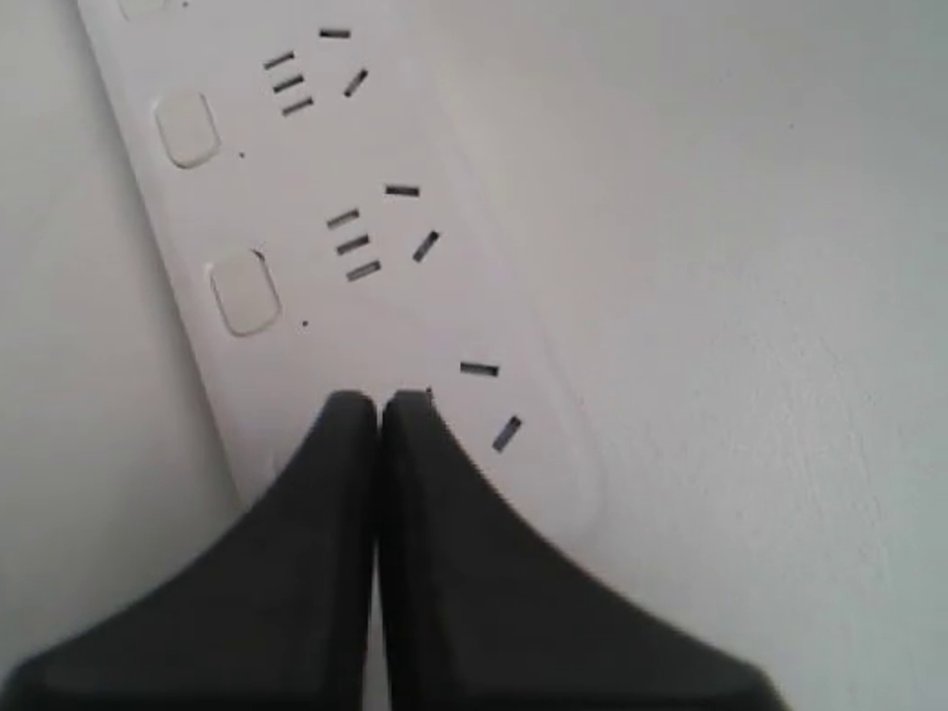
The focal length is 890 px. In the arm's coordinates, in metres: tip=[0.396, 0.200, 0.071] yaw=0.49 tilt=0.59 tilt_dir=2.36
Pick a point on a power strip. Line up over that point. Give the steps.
Power strip: pixel (334, 262)
Spot straight below the gripper: (438, 476)
Error right in the image ≈ -0.020 m
Error up in the image ≈ 0.045 m
Image right, in the arm's axes = (cos(yaw), sin(yaw)) = (cos(0.49), sin(0.49)) = (0.882, 0.471)
Image up, in the arm's axes = (-sin(yaw), cos(yaw)) = (-0.471, 0.882)
Move = error right · image right + error up · image up = -0.020 · (0.882, 0.471) + 0.045 · (-0.471, 0.882) = (-0.039, 0.030) m
Goal = tip + move = (0.396, 0.200) + (-0.039, 0.030) = (0.357, 0.230) m
Length of the move = √((-0.039)² + 0.030²) = 0.049 m
Lined up to begin with (within 0.02 m)? 0.049 ≥ 0.02, so no
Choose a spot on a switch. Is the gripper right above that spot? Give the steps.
Switch: pixel (241, 280)
Spot straight below the gripper: (438, 476)
Error right in the image ≈ -0.041 m
Error up in the image ≈ 0.041 m
Image right, in the arm's axes = (cos(yaw), sin(yaw)) = (cos(0.49), sin(0.49)) = (0.882, 0.471)
Image up, in the arm's axes = (-sin(yaw), cos(yaw)) = (-0.471, 0.882)
Move = error right · image right + error up · image up = -0.041 · (0.882, 0.471) + 0.041 · (-0.471, 0.882) = (-0.055, 0.017) m
Goal = tip + move = (0.396, 0.200) + (-0.055, 0.017) = (0.341, 0.217) m
Length of the move = √((-0.055)² + 0.017²) = 0.058 m
Lined up (within 0.02 m)? 0.058 ≥ 0.02, so no
